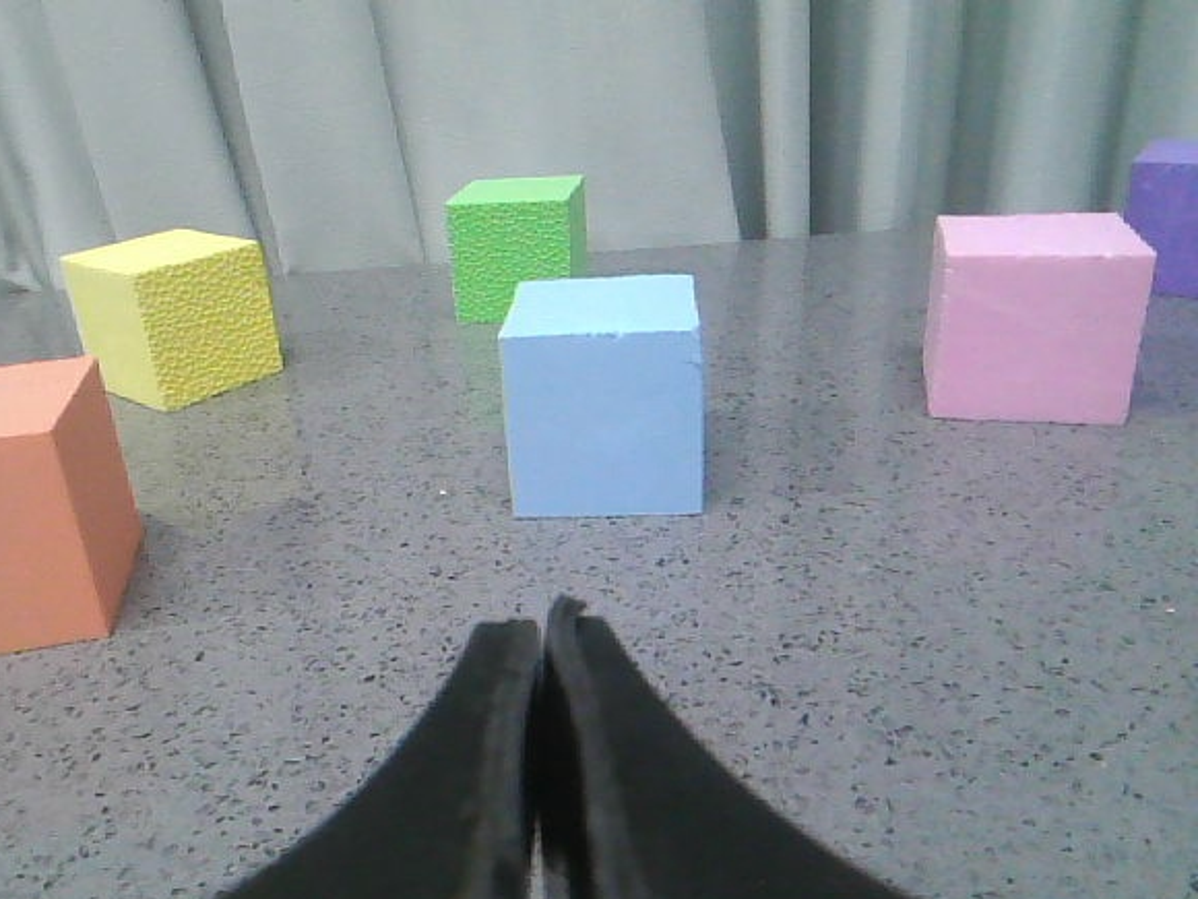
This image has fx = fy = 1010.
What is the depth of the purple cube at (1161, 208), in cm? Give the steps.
True span ≈ 7.2 cm
Endpoints: (1161, 141), (1161, 292)
Apparent span = 292 − 141 = 151 px
Distance from the camera = focal length × true span ÷ apparent span = 1010 × 7.2 ÷ 151 = 48.2 cm
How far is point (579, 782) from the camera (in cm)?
8.6
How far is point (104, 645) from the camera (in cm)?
27.5
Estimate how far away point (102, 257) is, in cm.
43.3
